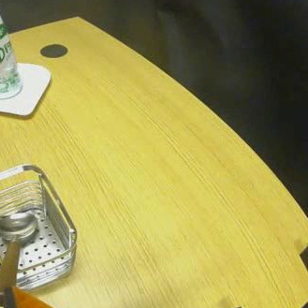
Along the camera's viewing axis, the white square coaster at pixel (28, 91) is 46.5 cm out.
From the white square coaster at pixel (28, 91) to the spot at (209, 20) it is 40.9 cm.
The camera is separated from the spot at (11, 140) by 39.1 cm.
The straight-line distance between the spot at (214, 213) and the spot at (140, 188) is 10.0 cm.
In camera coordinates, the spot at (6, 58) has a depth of 40.8 cm.
